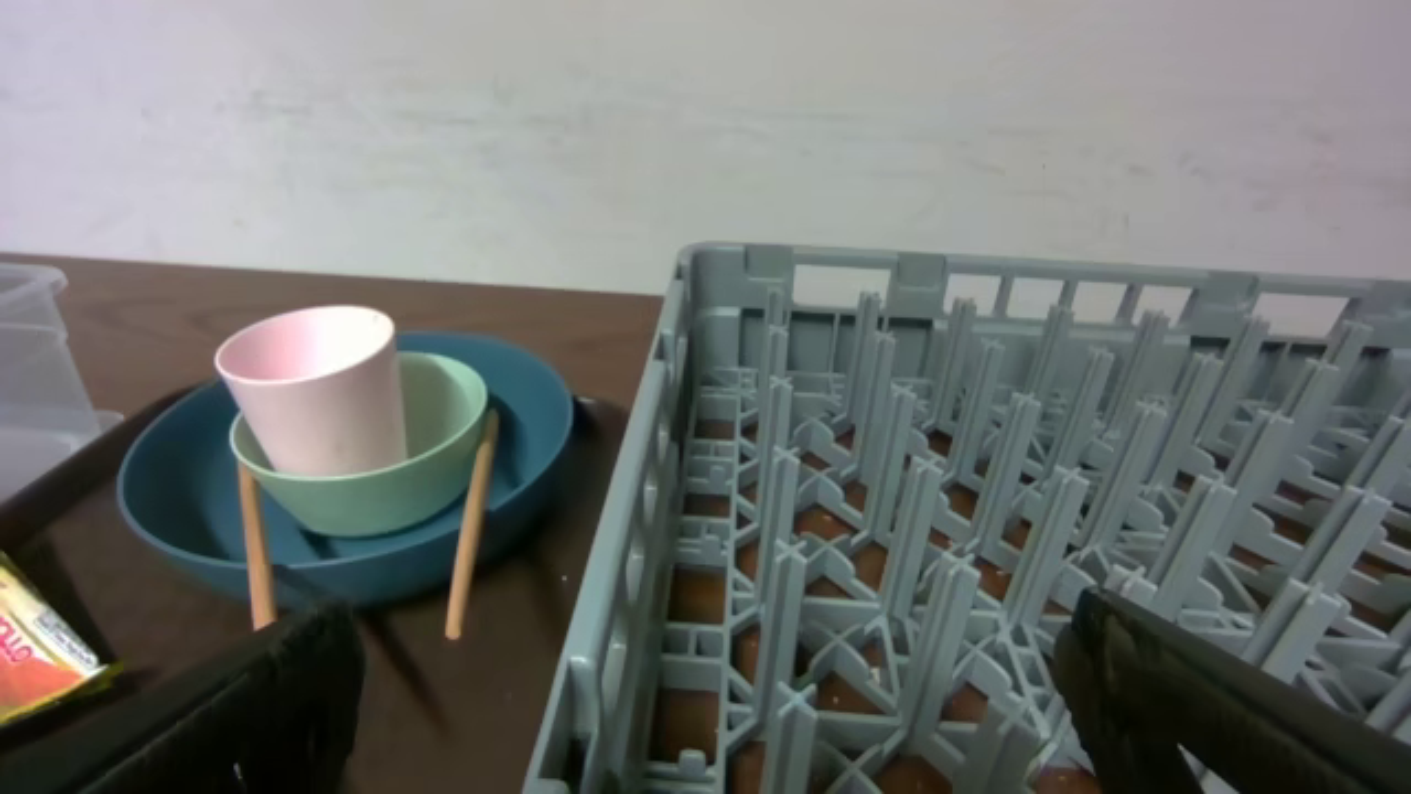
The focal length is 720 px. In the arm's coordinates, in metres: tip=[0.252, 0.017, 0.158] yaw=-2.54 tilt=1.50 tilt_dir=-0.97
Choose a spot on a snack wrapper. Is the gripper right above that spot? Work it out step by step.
Snack wrapper: pixel (51, 664)
Spot straight below the gripper: below the picture
Offset right in the picture ≈ -0.249 m
Offset up in the picture ≈ 0.120 m
Picture right, in the arm's axes = (cos(yaw), sin(yaw)) = (cos(-2.54), sin(-2.54)) = (-0.824, -0.566)
Picture up, in the arm's axes = (-sin(yaw), cos(yaw)) = (0.566, -0.824)
Move = offset right × picture right + offset up × picture up = -0.249 × (-0.824, -0.566) + 0.120 × (0.566, -0.824) = (0.273, 0.042) m
New position = tip + move = (0.252, 0.017) + (0.273, 0.042) = (0.525, 0.059) m
Distance to move = √(0.273² + 0.042²) = 0.276 m
Lined up (within 0.02 m)? 0.276 ≥ 0.02, so no
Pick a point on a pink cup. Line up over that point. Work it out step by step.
Pink cup: pixel (340, 373)
Spot straight below the gripper: below the picture
Offset right in the picture ≈ -0.153 m
Offset up in the picture ≈ 0.201 m
Picture right, in the arm's axes = (cos(yaw), sin(yaw)) = (cos(-2.54), sin(-2.54)) = (-0.824, -0.566)
Picture up, in the arm's axes = (-sin(yaw), cos(yaw)) = (0.566, -0.824)
Move = offset right × picture right + offset up × picture up = -0.153 × (-0.824, -0.566) + 0.201 × (0.566, -0.824) = (0.240, -0.079) m
New position = tip + move = (0.252, 0.017) + (0.240, -0.079) = (0.492, -0.062) m
Distance to move = √(0.240² + (-0.079)²) = 0.253 m
Lined up before moving (within 0.02 m)? 0.253 ≥ 0.02, so no
